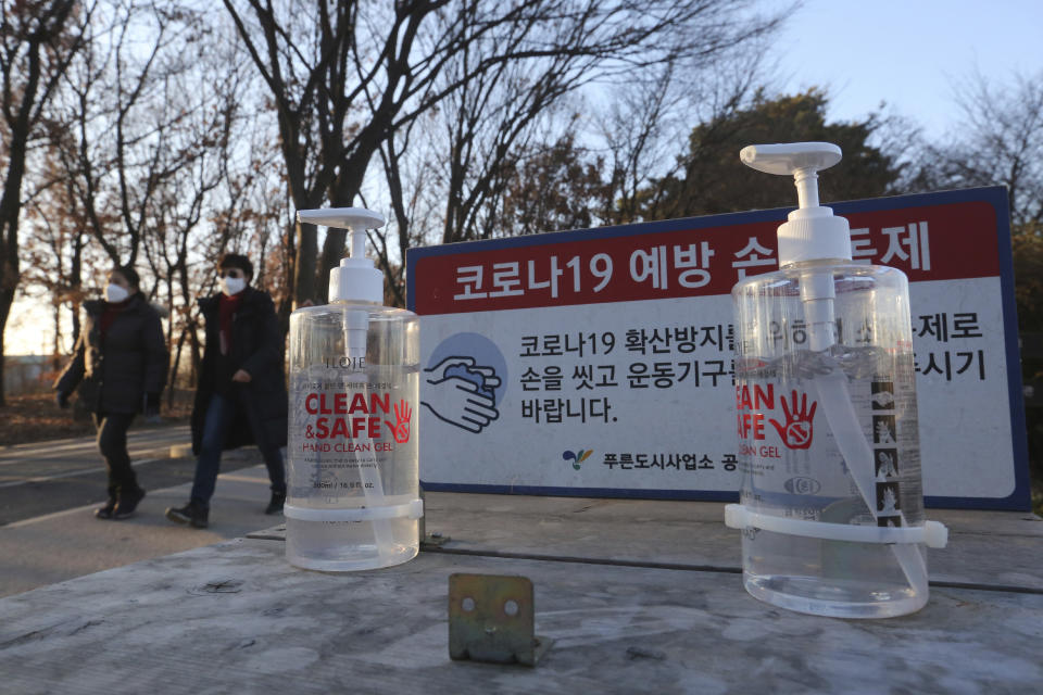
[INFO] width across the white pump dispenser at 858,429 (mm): 75
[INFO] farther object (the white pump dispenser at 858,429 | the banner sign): banner sign
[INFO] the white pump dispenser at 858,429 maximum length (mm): 201
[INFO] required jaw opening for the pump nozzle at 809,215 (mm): 40
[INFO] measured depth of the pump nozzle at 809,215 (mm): 335
